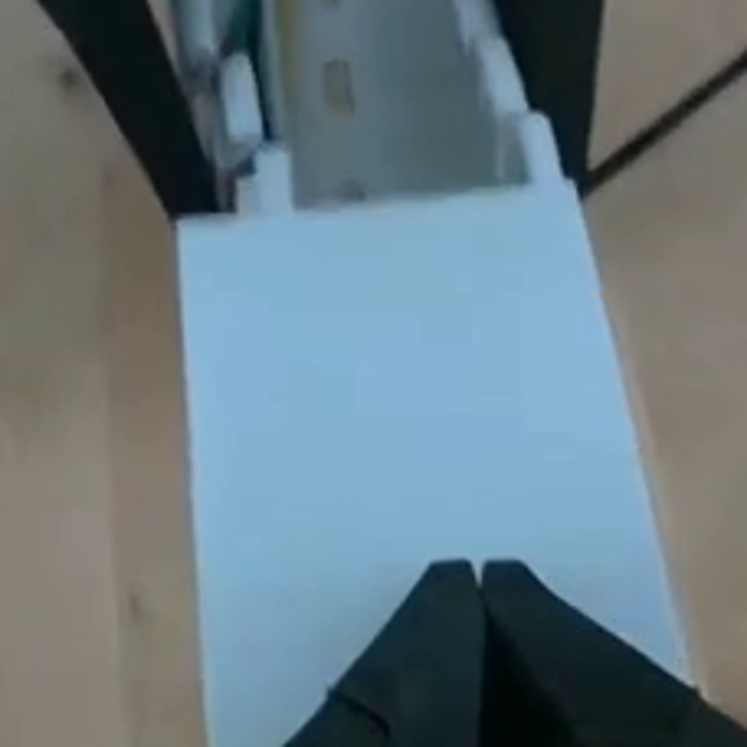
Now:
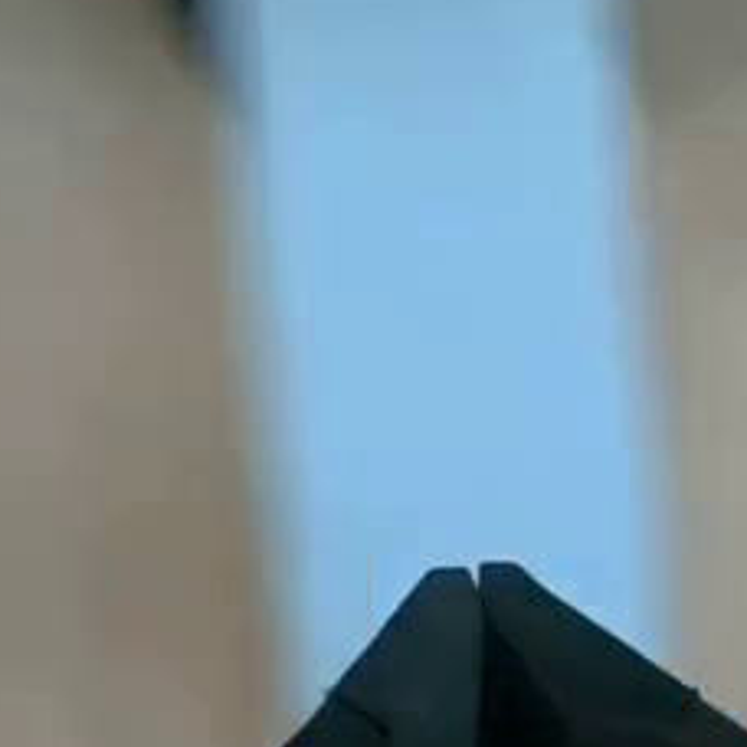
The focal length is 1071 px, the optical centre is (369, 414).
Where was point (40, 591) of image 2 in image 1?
[38, 719]
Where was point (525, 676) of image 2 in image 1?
on the gripper
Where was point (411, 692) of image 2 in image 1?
on the gripper
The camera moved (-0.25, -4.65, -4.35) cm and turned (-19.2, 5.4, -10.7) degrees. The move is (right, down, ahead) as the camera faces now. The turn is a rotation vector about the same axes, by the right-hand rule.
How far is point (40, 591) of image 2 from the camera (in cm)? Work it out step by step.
Same point in image 1: (38, 719)
Lens distortion: small
Corrected for the turn = (38, 719) rotated by (19.2, -5.4, 10.7) degrees = (-84, 282)
Shift in y = 282 − 591 = -309 px
Pixels from centre = 282 − 414 = -132 px
Depth = (focal length × move down − pixels from centre × move ahead) ÷ shift = (1071 × (-4.65) − (-132) × (-4.35)) ÷ (-309) = (-4980.15 − 574.2) ÷ (-309) = -5554.35 ÷ (-309) = 18.0 cm
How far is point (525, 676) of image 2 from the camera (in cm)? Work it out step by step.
Same point in image 1: it moves with the camera, so can't triangulate
Estimated depth ≈ 8.1 cm
